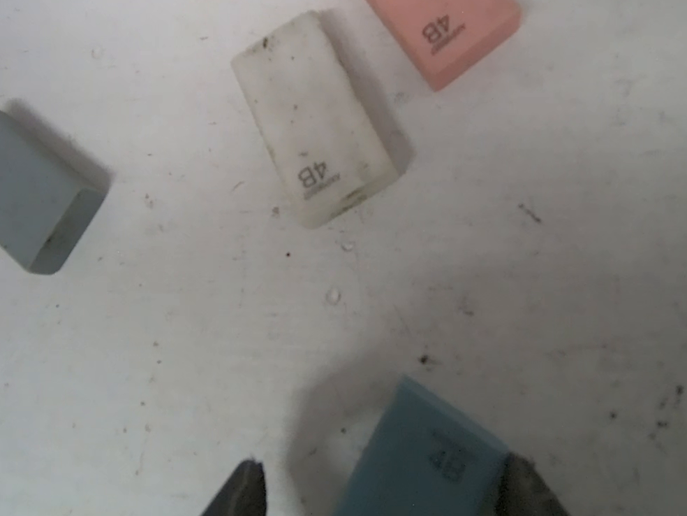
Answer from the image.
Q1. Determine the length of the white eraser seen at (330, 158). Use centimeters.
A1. Around 4.5cm.

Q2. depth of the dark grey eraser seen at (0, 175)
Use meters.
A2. Around 0.124m.

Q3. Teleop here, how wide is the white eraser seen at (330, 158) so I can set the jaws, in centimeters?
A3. Around 2.4cm.

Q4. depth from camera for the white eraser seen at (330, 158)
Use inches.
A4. Around 4.2in.

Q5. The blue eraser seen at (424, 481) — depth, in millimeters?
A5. Around 93mm.

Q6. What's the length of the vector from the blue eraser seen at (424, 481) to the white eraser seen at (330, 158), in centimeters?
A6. Around 6.6cm.

